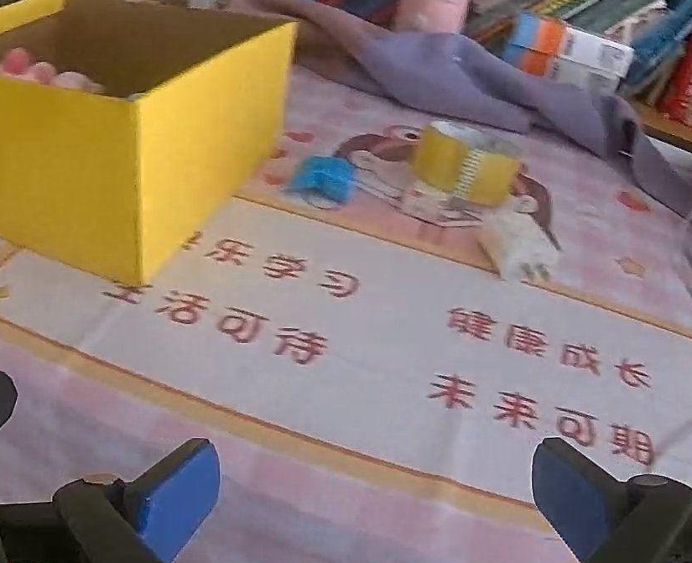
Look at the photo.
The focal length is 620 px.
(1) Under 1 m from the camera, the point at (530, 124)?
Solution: Yes.
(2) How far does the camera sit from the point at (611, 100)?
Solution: 0.654 m.
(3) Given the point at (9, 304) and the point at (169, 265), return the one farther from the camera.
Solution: The point at (169, 265).
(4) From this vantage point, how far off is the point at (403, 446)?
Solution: 0.297 m.
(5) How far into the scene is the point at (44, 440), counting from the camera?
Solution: 0.270 m.
